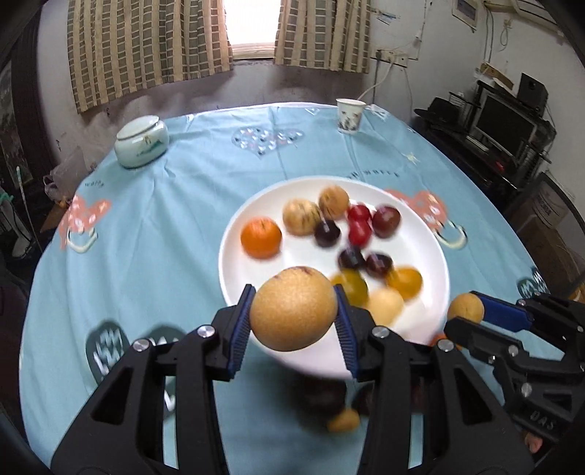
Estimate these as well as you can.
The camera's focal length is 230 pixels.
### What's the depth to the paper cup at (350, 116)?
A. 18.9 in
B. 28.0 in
A

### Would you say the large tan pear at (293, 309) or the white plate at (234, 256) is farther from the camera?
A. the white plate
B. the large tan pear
A

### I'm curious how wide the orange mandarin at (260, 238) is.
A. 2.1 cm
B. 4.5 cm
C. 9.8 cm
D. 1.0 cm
B

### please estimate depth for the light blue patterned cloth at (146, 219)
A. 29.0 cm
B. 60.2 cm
A

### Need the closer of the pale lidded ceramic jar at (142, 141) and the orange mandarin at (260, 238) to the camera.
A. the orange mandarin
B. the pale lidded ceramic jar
A

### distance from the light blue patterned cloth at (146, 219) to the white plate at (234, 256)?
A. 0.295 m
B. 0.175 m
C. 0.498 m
B

